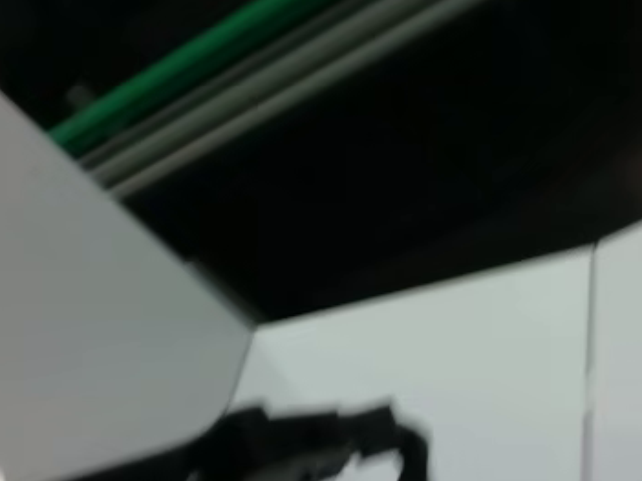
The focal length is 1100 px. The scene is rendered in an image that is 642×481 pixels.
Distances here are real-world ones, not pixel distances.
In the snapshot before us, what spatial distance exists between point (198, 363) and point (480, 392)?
1.002 feet

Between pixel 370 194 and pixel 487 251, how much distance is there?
0.319 m

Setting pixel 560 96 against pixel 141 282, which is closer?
pixel 141 282

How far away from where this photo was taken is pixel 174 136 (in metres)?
2.354

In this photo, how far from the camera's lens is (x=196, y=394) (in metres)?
1.082

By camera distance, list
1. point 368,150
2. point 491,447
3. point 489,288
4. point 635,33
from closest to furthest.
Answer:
point 491,447, point 489,288, point 635,33, point 368,150

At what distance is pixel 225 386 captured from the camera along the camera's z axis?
3.688ft

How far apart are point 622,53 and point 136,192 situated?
1.102 meters

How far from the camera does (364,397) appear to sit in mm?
1016

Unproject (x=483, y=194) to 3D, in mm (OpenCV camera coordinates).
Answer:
(384, -108, 2599)

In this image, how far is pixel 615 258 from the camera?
977mm

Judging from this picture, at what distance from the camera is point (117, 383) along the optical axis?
39.50 inches

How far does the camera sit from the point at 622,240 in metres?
0.992

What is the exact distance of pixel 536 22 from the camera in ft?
7.496

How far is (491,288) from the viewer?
1.039 meters

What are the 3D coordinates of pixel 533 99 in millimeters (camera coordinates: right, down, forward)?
(460, -306, 2399)

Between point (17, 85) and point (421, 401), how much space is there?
7.101 ft

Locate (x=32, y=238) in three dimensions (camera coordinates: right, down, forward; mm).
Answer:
(-252, -1, 990)

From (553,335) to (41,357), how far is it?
0.435 m

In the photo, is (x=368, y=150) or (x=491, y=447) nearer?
(x=491, y=447)

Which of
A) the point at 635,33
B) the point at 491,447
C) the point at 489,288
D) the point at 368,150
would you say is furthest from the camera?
the point at 368,150

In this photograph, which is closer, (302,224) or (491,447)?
(491,447)

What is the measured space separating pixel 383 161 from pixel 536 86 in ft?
1.439
